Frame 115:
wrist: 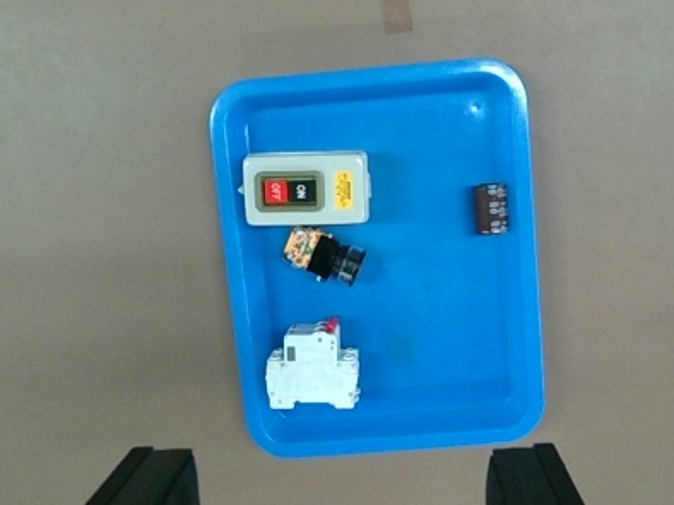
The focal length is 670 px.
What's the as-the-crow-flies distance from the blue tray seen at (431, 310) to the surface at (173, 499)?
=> 0.422 metres
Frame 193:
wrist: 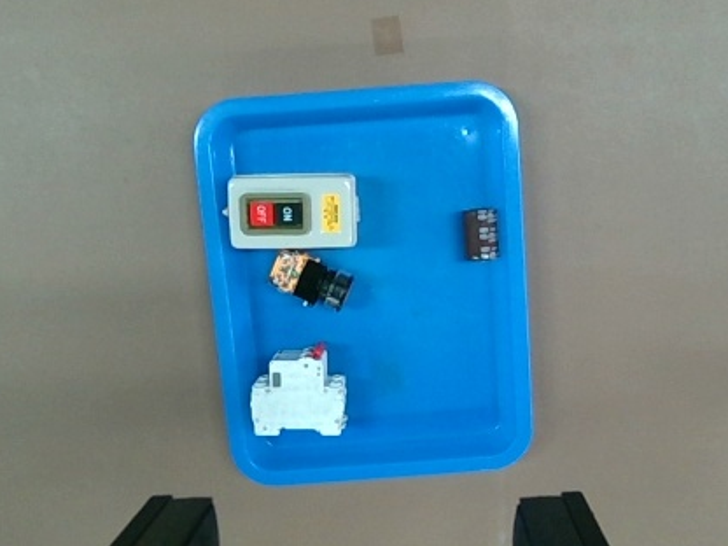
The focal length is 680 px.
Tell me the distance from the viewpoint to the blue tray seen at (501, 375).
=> 0.603 metres
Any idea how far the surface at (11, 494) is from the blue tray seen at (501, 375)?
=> 0.467 metres
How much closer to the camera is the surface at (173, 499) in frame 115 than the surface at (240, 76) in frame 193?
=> 0.378 metres
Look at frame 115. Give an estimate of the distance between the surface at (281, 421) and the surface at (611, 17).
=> 0.458 metres
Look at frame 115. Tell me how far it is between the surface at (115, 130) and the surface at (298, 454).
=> 0.331 metres
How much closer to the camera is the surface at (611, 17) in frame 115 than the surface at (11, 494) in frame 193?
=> 0.109 metres
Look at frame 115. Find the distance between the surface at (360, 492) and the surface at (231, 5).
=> 0.457 metres
